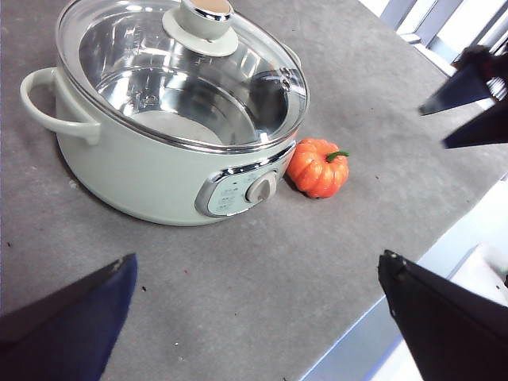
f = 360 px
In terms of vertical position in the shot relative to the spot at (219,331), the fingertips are further up.
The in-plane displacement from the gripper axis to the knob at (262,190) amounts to 0.2 cm right and 4.9 cm down.
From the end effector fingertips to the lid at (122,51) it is 33.7 cm.
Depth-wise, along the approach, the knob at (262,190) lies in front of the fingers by 21.1 cm.
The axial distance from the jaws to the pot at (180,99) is 36.5 cm.
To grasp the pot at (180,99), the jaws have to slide left.
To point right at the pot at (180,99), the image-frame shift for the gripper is up.
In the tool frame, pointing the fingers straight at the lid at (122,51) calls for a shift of 14.5 cm left and 7.6 cm up.
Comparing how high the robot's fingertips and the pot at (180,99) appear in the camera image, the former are lower.
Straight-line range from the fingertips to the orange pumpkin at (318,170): 34.3 cm.
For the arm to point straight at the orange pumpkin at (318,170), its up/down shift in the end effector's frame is 6.5 cm down.
